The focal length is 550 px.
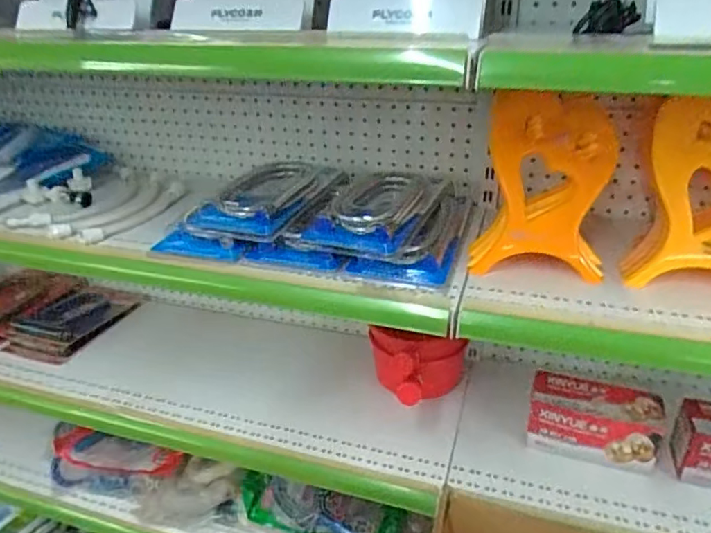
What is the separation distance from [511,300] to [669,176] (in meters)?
0.25

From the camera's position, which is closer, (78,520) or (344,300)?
(344,300)

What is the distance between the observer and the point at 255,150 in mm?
1094

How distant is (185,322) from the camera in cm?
136.5

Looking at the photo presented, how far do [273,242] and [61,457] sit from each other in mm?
969

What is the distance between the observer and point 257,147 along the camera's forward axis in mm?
1089

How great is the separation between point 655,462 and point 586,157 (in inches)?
20.08

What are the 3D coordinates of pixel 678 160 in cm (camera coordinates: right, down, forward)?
(39.9, -13.1, 67.7)

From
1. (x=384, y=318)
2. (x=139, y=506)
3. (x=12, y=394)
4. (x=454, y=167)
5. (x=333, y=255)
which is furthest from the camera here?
(x=139, y=506)

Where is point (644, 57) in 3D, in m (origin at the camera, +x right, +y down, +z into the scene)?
(0.260, -0.188, 0.493)

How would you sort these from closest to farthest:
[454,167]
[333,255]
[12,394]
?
[333,255] < [454,167] < [12,394]

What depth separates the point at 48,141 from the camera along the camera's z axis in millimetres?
1294

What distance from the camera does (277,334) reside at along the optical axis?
129.7cm

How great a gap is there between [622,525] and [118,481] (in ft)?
3.47

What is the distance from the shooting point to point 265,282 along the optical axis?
72.8cm

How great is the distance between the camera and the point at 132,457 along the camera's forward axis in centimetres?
127.5

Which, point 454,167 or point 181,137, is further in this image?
point 181,137

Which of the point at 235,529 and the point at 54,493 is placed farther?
the point at 54,493

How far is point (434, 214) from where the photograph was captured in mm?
861

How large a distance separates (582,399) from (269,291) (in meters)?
0.53

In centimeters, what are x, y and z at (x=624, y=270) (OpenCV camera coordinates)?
(35.2, 0.6, 71.6)

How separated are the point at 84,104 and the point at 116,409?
0.66 meters

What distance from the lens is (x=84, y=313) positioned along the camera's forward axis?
51.84 inches
